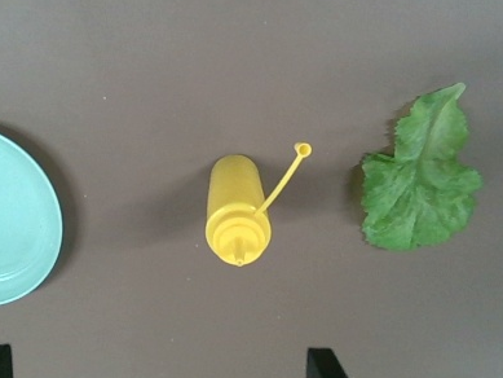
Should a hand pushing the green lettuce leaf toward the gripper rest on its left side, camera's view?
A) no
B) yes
A

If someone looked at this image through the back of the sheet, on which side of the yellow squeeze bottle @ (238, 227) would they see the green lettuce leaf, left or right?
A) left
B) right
A

